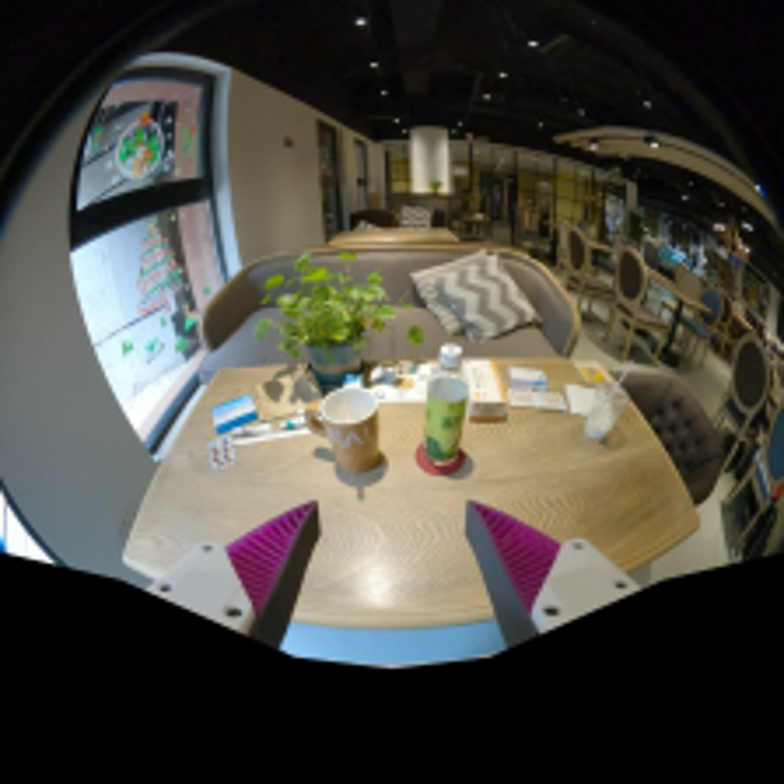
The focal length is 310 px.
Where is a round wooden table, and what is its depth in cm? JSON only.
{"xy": [404, 526], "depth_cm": 43.5}
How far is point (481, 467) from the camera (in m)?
0.520
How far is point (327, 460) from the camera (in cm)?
54.4
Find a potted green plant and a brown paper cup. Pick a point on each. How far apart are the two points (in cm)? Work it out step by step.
Potted green plant: at (334, 320), depth ≈ 60.7 cm
Brown paper cup: at (351, 428), depth ≈ 44.4 cm
Gap in the image plane ≈ 20.9 cm
Depth gap = 60.7 - 44.4 = 16.3 cm
Distance = sqrt(gap in the image plane^2 + depth gap^2) = sqrt(20.9^2 + 16.3^2) = 26.5 cm
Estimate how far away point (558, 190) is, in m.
4.540
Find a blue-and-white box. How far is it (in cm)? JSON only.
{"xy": [229, 418], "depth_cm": 60.0}
